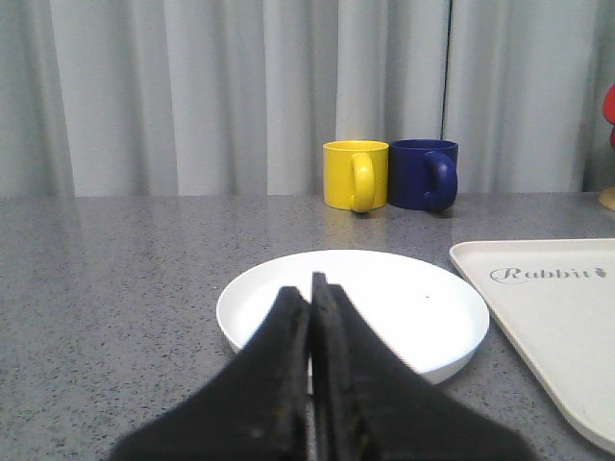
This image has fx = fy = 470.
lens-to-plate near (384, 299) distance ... 0.371 m
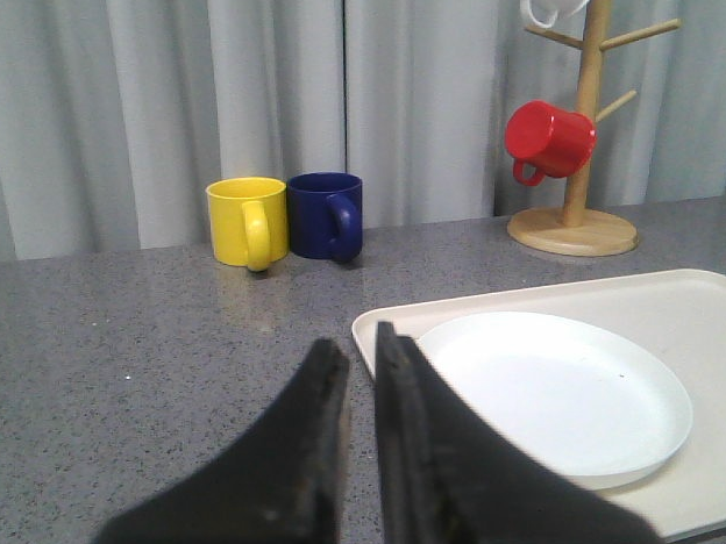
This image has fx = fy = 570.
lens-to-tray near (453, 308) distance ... 0.522 m
